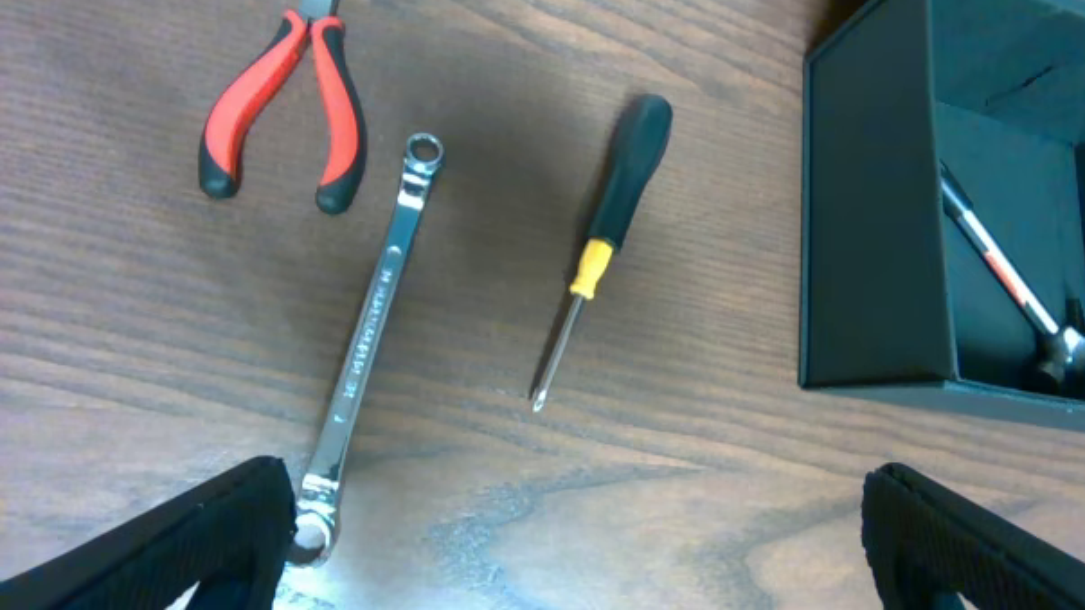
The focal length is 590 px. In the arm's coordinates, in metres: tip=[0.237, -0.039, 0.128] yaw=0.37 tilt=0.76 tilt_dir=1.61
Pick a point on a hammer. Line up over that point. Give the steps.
Hammer: at (1069, 346)
Going straight down, the gripper lands at: (468, 461)
Offset right in the picture ~ 0.314 m
Offset up in the picture ~ 0.060 m
Picture right, in the arm's axes = (cos(yaw), sin(yaw)) = (cos(0.37), sin(0.37)) = (0.932, 0.362)
Picture up, in the arm's axes = (-sin(yaw), cos(yaw)) = (-0.362, 0.932)
Move = offset right * picture right + offset up * picture up = 0.314 * (0.932, 0.362) + 0.060 * (-0.362, 0.932) = (0.271, 0.170) m
New position = tip + move = (0.237, -0.039) + (0.271, 0.170) = (0.508, 0.131) m
Length of the move = sqrt(0.271**2 + 0.170**2) = 0.320 m
Lined up before moving (within 0.02 m)? 0.320 >= 0.02, so no
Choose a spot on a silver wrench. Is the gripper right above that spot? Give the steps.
Silver wrench: at (317, 502)
Going straight down, the gripper lands at: (468, 461)
Offset right in the picture ~ -0.053 m
Offset up in the picture ~ -0.014 m
Picture right, in the arm's axes = (cos(yaw), sin(yaw)) = (cos(0.37), sin(0.37)) = (0.932, 0.362)
Picture up, in the arm's axes = (-sin(yaw), cos(yaw)) = (-0.362, 0.932)
Move = offset right * picture right + offset up * picture up = -0.053 * (0.932, 0.362) + (-0.014) * (-0.362, 0.932) = (-0.044, -0.032) m
New position = tip + move = (0.237, -0.039) + (-0.044, -0.032) = (0.193, -0.071) m
Length of the move = sqrt((-0.044)**2 + (-0.032)**2) = 0.054 m
Lined up (within 0.02 m)? 0.054 >= 0.02, so no
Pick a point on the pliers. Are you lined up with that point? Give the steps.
Pliers: at (249, 94)
Going straight down, the gripper lands at: (468, 461)
Offset right in the picture ~ -0.093 m
Offset up in the picture ~ 0.135 m
Picture right, in the arm's axes = (cos(yaw), sin(yaw)) = (cos(0.37), sin(0.37)) = (0.932, 0.362)
Picture up, in the arm's axes = (-sin(yaw), cos(yaw)) = (-0.362, 0.932)
Move = offset right * picture right + offset up * picture up = -0.093 * (0.932, 0.362) + 0.135 * (-0.362, 0.932) = (-0.136, 0.092) m
New position = tip + move = (0.237, -0.039) + (-0.136, 0.092) = (0.101, 0.053) m
Length of the move = sqrt((-0.136)**2 + 0.092**2) = 0.164 m
Lined up (within 0.02 m)? 0.164 >= 0.02, so no
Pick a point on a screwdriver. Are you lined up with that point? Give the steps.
Screwdriver: at (637, 148)
Going straight down, the gripper lands at: (468, 461)
Offset right in the picture ~ 0.063 m
Offset up in the picture ~ 0.133 m
Picture right, in the arm's axes = (cos(yaw), sin(yaw)) = (cos(0.37), sin(0.37)) = (0.932, 0.362)
Picture up, in the arm's axes = (-sin(yaw), cos(yaw)) = (-0.362, 0.932)
Move = offset right * picture right + offset up * picture up = 0.063 * (0.932, 0.362) + 0.133 * (-0.362, 0.932) = (0.011, 0.147) m
New position = tip + move = (0.237, -0.039) + (0.011, 0.147) = (0.248, 0.108) m
Length of the move = sqrt(0.011**2 + 0.147**2) = 0.147 m
Lined up (within 0.02 m)? 0.147 >= 0.02, so no
